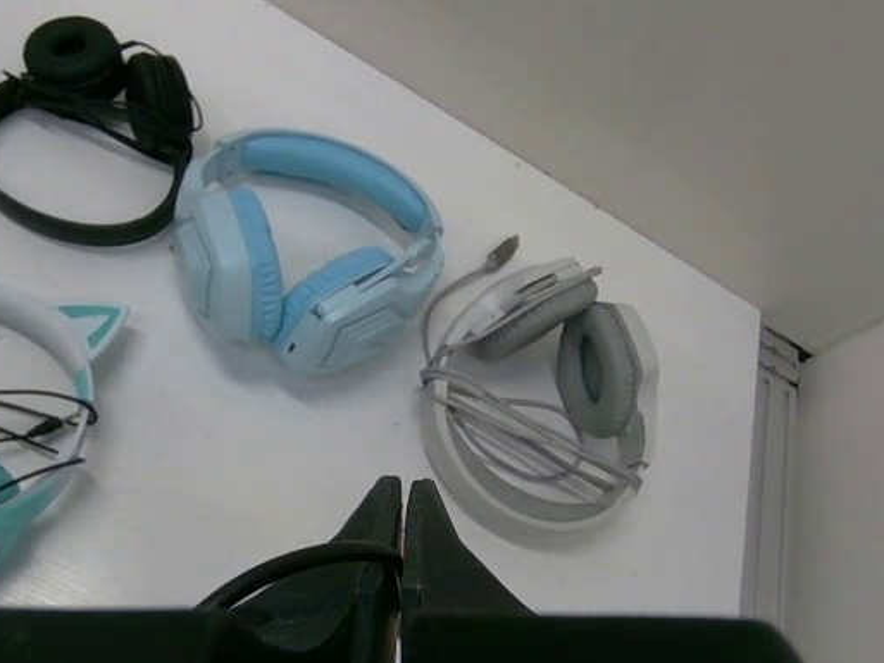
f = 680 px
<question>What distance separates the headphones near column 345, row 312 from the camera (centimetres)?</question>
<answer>Close to 44.6cm.</answer>
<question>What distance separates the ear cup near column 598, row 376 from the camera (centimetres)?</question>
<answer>Close to 56.0cm.</answer>
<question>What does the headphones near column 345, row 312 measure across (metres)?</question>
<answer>Close to 0.182m.</answer>
